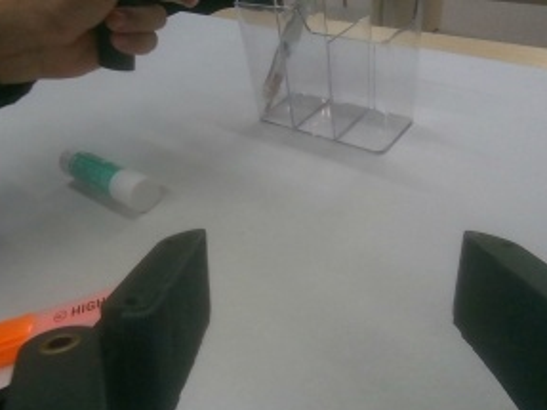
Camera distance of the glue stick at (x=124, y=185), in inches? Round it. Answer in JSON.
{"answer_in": 11}
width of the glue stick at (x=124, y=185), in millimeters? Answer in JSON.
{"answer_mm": 22}
